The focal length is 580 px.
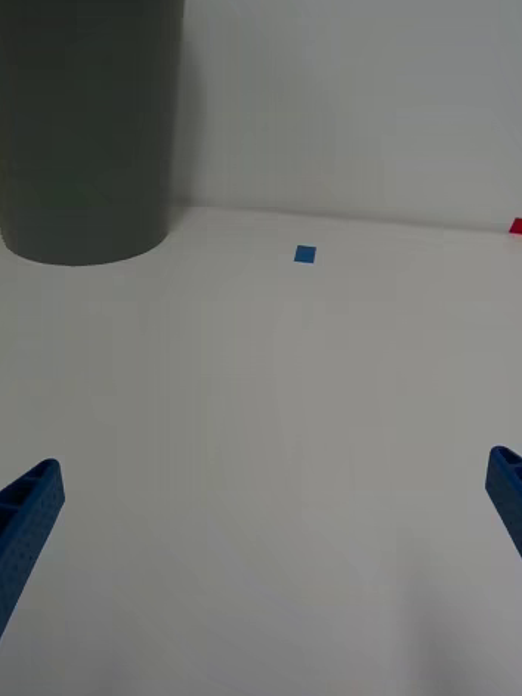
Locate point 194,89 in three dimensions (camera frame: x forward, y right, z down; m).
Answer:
(0.592, -0.070, -0.272)

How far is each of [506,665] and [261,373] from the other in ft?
0.742

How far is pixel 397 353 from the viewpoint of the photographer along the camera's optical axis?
42.4cm

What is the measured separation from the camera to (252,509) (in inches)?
12.04

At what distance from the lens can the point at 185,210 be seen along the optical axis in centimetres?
65.5

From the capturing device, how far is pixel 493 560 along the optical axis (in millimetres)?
272

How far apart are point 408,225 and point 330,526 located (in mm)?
421

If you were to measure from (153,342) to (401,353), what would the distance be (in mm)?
183

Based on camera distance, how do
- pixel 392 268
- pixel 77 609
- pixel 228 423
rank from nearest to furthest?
pixel 77 609 < pixel 228 423 < pixel 392 268

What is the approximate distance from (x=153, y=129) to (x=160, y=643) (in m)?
0.390

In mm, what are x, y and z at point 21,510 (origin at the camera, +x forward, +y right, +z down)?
(138, -55, 38)

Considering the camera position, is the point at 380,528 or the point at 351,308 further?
the point at 351,308

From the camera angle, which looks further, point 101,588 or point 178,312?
point 178,312

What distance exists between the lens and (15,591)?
0.129 m

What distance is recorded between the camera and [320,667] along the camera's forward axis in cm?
23.7

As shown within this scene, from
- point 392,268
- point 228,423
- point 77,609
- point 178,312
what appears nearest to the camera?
point 77,609

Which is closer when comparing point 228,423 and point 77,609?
point 77,609

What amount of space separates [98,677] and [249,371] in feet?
0.693

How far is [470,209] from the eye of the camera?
605 mm

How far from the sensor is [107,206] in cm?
50.7

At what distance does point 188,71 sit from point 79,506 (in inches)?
17.98

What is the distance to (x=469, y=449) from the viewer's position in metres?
0.339

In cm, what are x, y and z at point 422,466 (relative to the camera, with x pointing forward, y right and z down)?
(32.7, 9.0, 6.5)
